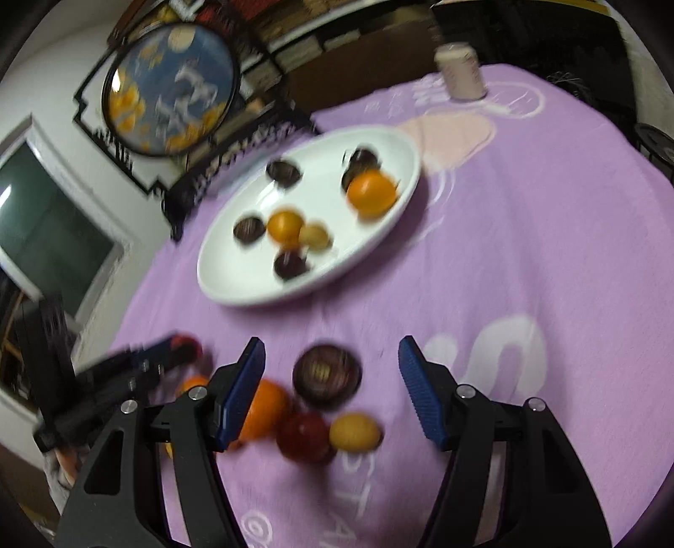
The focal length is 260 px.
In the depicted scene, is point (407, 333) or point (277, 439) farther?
point (407, 333)

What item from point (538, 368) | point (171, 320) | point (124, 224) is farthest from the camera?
point (124, 224)

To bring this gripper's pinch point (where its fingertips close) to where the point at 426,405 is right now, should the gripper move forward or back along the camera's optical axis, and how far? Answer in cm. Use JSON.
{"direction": "back", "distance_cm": 5.1}

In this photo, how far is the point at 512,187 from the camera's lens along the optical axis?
161mm

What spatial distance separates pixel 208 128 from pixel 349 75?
76.9cm

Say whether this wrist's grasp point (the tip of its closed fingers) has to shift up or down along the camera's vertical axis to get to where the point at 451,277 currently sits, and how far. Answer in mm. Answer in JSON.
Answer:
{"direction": "up", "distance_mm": 35}

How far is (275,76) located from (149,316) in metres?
1.15

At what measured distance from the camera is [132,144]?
1.217 ft

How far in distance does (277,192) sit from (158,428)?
32.0 cm

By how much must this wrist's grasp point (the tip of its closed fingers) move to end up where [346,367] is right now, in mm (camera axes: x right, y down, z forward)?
(6, 14, 7)

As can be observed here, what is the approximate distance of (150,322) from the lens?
334 millimetres

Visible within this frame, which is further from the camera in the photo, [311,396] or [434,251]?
[434,251]

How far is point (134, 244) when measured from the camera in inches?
43.13

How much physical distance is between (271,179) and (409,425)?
1.020 feet

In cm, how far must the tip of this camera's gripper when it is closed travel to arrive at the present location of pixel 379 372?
3.3

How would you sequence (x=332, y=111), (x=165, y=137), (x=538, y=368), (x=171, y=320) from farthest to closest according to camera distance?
1. (x=332, y=111)
2. (x=165, y=137)
3. (x=171, y=320)
4. (x=538, y=368)

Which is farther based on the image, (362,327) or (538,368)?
(362,327)

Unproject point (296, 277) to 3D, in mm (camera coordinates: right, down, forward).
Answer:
(-28, 1, 190)

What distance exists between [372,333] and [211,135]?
1.649ft

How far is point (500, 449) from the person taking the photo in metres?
0.08

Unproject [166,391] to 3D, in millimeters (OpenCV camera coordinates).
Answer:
(-182, 126, 219)

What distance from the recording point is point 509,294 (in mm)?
123

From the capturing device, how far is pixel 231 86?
1.223ft

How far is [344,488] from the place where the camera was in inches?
4.15

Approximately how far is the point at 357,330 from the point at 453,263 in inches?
3.00

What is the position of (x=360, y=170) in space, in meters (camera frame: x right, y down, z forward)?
(0.024, -0.095, 0.223)

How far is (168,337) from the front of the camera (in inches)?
8.08
